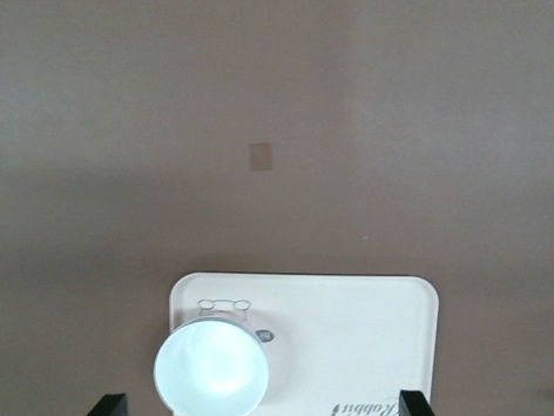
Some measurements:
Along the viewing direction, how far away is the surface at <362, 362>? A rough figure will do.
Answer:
53 centimeters or so.
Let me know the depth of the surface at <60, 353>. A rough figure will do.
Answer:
53 centimeters.
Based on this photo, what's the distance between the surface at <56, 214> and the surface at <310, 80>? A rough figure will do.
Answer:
roughly 31 centimeters
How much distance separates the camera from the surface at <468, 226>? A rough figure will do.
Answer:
Roughly 51 centimeters.
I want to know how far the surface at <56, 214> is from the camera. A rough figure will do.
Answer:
Looks like 51 centimeters.
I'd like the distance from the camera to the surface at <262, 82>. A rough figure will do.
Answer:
I'd say 49 centimeters.
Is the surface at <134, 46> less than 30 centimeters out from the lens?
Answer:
no
